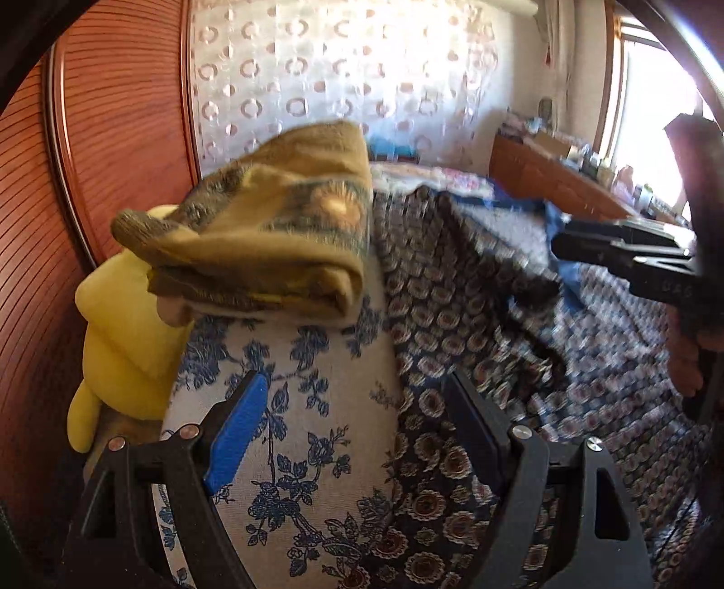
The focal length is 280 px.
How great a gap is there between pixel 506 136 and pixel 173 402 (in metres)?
2.486

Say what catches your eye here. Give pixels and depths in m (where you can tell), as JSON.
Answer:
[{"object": "slatted wooden wardrobe", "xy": [100, 136]}, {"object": "wooden sideboard", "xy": [566, 181], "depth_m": 1.234}, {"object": "garment", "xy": [453, 317], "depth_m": 0.184}, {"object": "blue-flowered white cushion", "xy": [294, 385], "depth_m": 0.146}, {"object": "folded olive-brown blanket", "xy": [281, 236], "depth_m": 0.150}, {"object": "yellow plush toy", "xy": [122, 345], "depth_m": 0.228}]

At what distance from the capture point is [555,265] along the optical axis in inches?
10.15

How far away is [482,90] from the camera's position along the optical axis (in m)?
1.506

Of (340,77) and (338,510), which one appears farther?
(340,77)

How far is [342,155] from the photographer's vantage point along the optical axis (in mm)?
254

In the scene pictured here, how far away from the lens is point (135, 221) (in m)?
0.140

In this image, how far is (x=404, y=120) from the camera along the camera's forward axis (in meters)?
1.715

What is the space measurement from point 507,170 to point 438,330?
2242 mm

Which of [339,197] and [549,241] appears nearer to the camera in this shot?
[339,197]

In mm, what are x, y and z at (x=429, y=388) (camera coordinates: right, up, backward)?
(39, -44, -140)

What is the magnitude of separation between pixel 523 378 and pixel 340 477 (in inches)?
4.62

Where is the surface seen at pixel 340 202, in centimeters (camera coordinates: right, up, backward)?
(-1.0, 7.2, -18.9)

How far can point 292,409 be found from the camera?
0.446 ft

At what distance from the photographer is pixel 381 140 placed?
5.845 feet

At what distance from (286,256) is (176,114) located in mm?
1068

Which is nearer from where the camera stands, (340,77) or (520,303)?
(520,303)

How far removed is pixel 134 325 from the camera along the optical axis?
24.0cm
